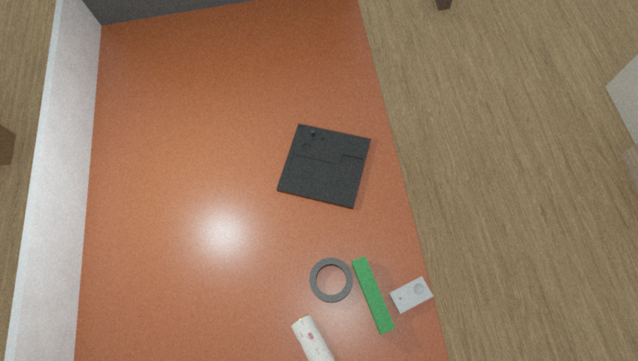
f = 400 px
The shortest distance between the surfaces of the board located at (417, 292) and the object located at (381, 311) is 0.022 m.
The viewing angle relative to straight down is 23°.
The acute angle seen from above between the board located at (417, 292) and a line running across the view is 26°.
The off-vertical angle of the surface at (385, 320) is 90°.
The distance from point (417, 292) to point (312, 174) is 0.417 m.
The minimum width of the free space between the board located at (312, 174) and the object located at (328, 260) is 0.144 m.
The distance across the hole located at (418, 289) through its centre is 0.027 m.
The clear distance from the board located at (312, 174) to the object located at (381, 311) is 0.138 m.
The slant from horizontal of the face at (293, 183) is 0°.
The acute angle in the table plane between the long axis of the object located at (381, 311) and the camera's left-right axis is 70°.
